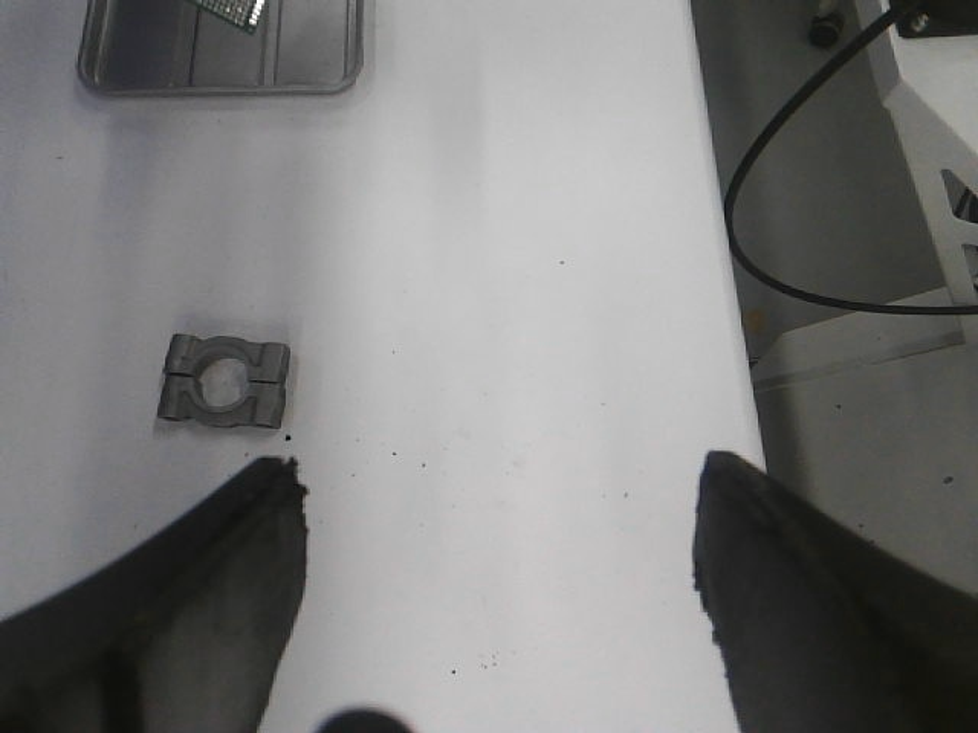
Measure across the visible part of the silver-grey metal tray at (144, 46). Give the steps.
Physical size ≈ 14.6 cm
Edges: (81, 48), (361, 48)
Size in pixels = 361 - 81 = 280 px
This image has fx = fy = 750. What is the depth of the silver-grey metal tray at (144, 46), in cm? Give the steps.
Depth = focal length · physical size / size in pixels = 750 · 14.6 / 280 = 39.1 cm
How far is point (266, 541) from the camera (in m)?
0.096
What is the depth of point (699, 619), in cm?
31.5
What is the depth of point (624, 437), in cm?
33.9
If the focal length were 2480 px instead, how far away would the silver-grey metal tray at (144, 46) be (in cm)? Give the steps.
Depth = focal length · physical size / size in pixels = 2480 · 14.6 / 280 = 129.3 cm
